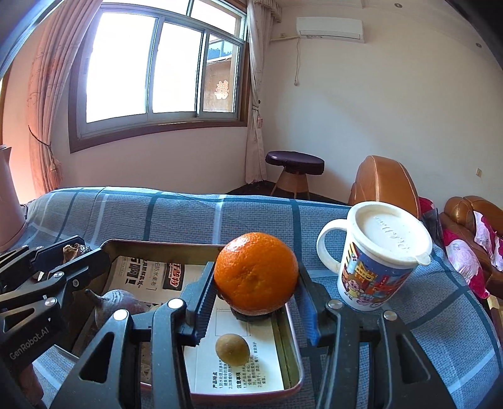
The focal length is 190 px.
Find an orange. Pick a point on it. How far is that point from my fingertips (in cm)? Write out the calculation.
Where the fingertips would meet: pixel (255, 270), depth ≈ 12.9 cm
Orange: pixel (256, 272), depth ≈ 9.0 cm
Ahead = object depth - fingertip depth = 9.0 - 12.9 = -3.9 cm
Right of the fingertips ≈ 0.0 cm
Down from the fingertips ≈ -1.0 cm
Total distance = sqrt(ahead^2 + right^2 + down^2) = sqrt((-3.9)^2 + 0.0^2 + (-1.0)^2) = 4.0 cm
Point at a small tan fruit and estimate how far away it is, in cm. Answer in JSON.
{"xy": [233, 349], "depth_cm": 12.2}
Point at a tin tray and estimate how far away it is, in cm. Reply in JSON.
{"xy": [292, 352], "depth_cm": 10.8}
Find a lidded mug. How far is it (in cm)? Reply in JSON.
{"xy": [377, 261], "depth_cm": 13.6}
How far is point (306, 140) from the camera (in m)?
2.14
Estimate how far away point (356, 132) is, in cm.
180.2
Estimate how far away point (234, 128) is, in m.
1.94
